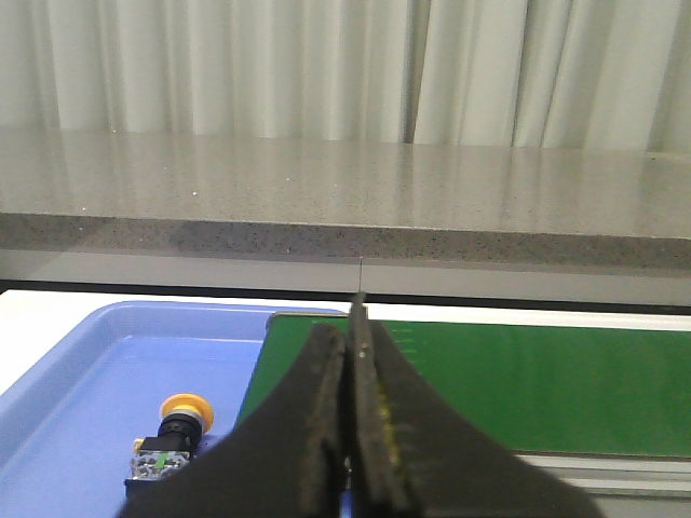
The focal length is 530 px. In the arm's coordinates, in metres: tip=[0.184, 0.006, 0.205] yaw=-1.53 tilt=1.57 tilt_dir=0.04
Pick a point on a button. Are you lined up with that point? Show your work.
Button: pixel (172, 434)
Going straight down, the gripper lands: below the picture
Offset right in the picture: about -0.100 m
Offset up in the picture: about 0.183 m
Picture right, in the arm's axes = (cos(yaw), sin(yaw)) = (cos(-1.53), sin(-1.53)) = (0.041, -0.999)
Picture up, in the arm's axes = (-sin(yaw), cos(yaw)) = (0.999, 0.041)
Move = offset right * picture right + offset up * picture up = -0.100 * (0.041, -0.999) + 0.183 * (0.999, 0.041) = (0.179, 0.107) m
New position = tip + move = (0.184, 0.006) + (0.179, 0.107) = (0.363, 0.113) m
Distance to move = sqrt(0.179^2 + 0.107^2) = 0.209 m
Lined up (within 0.02 m)? 0.209 >= 0.02, so no
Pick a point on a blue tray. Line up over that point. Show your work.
Blue tray: pixel (87, 367)
Going straight down, the gripper lands: below the picture
Offset right in the picture: about -0.200 m
Offset up in the picture: about 0.288 m
Picture right, in the arm's axes = (cos(yaw), sin(yaw)) = (cos(-1.53), sin(-1.53)) = (0.041, -0.999)
Picture up, in the arm's axes = (-sin(yaw), cos(yaw)) = (0.999, 0.041)
Move = offset right * picture right + offset up * picture up = -0.200 * (0.041, -0.999) + 0.288 * (0.999, 0.041) = (0.280, 0.212) m
New position = tip + move = (0.184, 0.006) + (0.280, 0.212) = (0.464, 0.218) m
Distance to move = sqrt(0.280^2 + 0.212^2) = 0.351 m
Already lined up (within 0.02 m)? 0.351 >= 0.02, so no
